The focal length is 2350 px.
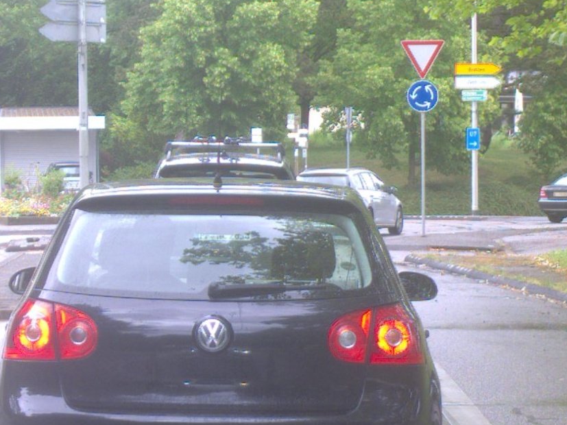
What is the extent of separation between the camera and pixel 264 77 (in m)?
78.6

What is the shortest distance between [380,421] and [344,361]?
40 centimetres

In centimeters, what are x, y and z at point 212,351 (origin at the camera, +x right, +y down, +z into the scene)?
(-25, 48, 817)

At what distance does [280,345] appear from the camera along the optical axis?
827 cm

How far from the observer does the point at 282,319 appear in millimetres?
8299

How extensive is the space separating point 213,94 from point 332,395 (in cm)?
7078

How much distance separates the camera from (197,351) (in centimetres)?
822

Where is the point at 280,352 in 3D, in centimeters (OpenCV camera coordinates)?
(-1, 49, 820)

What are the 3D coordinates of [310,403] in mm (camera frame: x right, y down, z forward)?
(96, 661, 8209)

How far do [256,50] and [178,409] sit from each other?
7161 centimetres

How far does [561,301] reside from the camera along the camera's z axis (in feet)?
88.8

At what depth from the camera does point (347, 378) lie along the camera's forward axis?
8.33 m

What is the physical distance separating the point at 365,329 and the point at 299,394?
33 centimetres

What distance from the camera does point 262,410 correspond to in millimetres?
8231

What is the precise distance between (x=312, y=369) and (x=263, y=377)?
18 centimetres

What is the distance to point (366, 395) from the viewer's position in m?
8.29

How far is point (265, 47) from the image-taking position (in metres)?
79.0

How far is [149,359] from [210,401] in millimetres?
270
